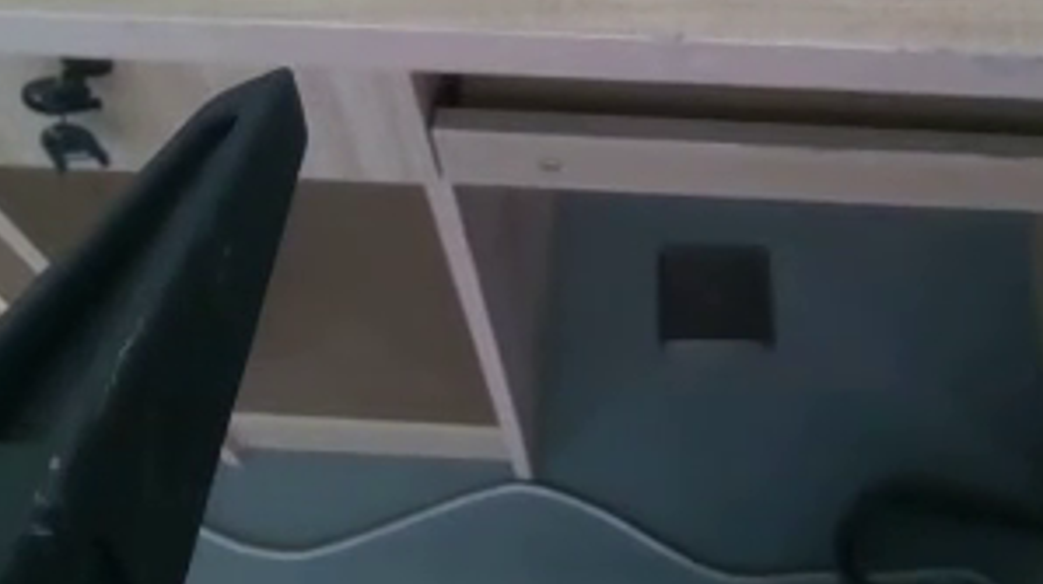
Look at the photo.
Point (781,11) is 0.0cm above the table.
